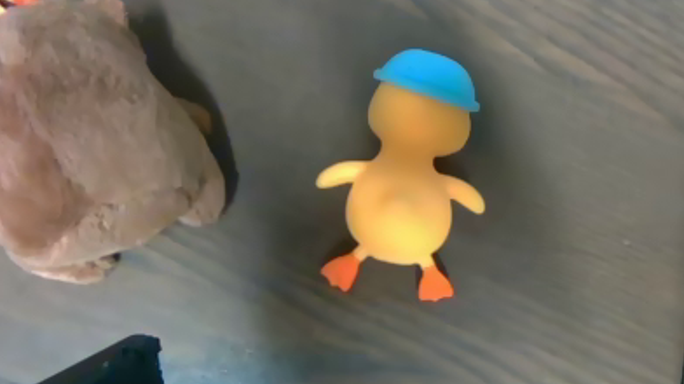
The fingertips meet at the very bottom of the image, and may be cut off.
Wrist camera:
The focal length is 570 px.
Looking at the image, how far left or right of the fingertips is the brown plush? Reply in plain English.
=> Maybe 0.116 metres to the left.
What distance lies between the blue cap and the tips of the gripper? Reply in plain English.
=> Roughly 0.187 metres.
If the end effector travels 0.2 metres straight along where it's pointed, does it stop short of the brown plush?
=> no
